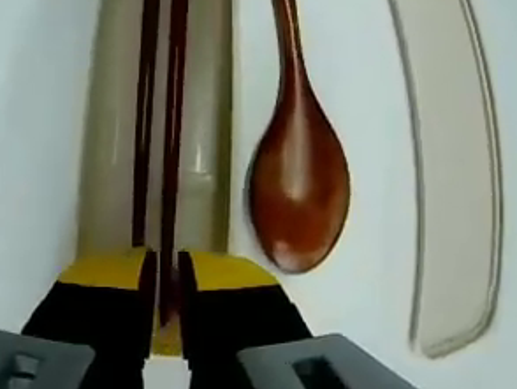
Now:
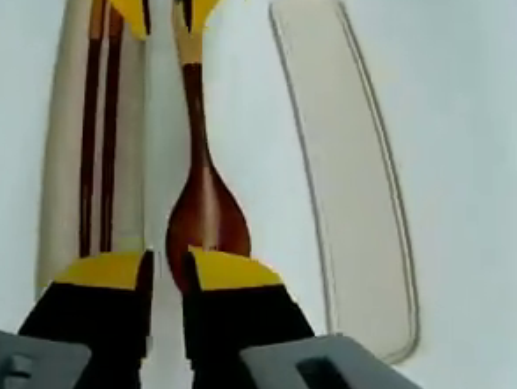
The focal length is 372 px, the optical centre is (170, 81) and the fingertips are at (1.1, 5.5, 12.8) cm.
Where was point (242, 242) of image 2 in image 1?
[339, 185]
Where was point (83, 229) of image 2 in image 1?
[139, 165]
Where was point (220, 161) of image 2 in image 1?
[315, 80]
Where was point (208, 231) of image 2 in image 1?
[297, 171]
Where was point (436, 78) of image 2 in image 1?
out of view
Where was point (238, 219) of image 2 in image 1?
[334, 154]
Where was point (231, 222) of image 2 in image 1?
[325, 160]
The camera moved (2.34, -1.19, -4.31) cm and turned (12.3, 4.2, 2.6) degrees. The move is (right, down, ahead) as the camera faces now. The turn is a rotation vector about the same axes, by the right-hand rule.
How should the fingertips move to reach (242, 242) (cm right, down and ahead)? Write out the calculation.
Match in image 1: (339, 185)
Lens distortion: too large to triangulate
Depth: about 16.2 cm
Right of the camera: about 3.4 cm
Down from the camera: about 7.6 cm
From the fingertips = (right, down, depth) - fingertips = (3.4, 7.6, 16.2) - (1.1, 5.5, 12.8) = (2.3, 2.1, 3.4) cm
Between the fingers? no
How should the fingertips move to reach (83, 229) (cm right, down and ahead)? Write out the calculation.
Match in image 1: (139, 165)
Lens distortion: too large to triangulate
Depth: about 17.0 cm
Right of the camera: about -4.3 cm
Down from the camera: about 7.3 cm
From the fingertips = (right, down, depth) - fingertips = (-4.3, 7.3, 17.0) - (1.1, 5.5, 12.8) = (-5.4, 1.8, 4.2) cm
Between the fingers? no
